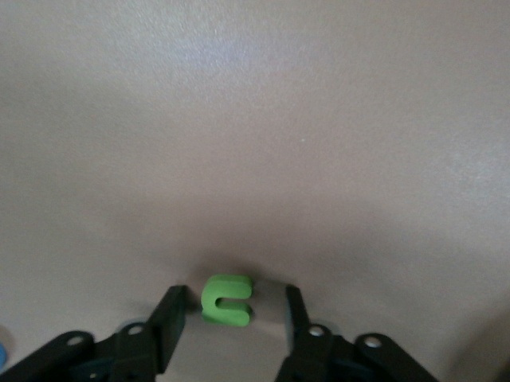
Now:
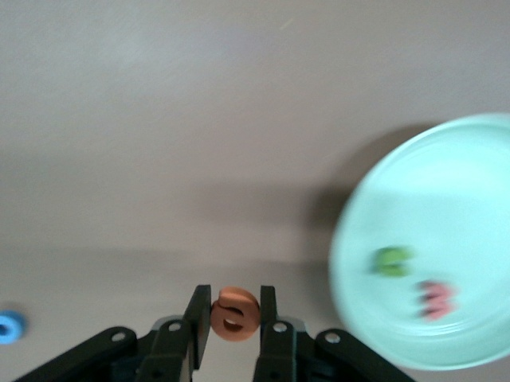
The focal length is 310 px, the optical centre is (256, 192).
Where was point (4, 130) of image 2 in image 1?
[86, 89]
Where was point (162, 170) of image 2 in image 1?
[284, 215]
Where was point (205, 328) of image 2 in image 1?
on the gripper
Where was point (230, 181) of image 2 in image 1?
[373, 262]
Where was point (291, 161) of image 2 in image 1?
[469, 262]
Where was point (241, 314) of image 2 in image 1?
moved
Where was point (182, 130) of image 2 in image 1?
[334, 169]
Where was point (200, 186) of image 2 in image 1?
[328, 255]
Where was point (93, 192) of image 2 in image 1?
[174, 213]
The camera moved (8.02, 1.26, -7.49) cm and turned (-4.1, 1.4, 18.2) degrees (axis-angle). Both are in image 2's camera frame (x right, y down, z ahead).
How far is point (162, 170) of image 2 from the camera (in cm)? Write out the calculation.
Match in image 1: (284, 215)
Lens distortion: small
Corrected for the turn = (284, 215) rotated by (4.1, -1.4, -18.2) degrees = (279, 184)
Disparity in x = 279 − 162 = 117 px
Pixels from centre = 279 − 256 = 23 px
Depth = (focal length × move right − pixels from centre × move ahead) ÷ disparity = (310 × 8.02 − 23 × (-7.49)) ÷ 117 = (2486.2 − (-172.27)) ÷ 117 = 2658.47 ÷ 117 = 22.7 cm
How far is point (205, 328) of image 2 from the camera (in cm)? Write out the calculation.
Match in image 1: it moves with the camera, so can't triangulate
Depth ≈ 14.4 cm
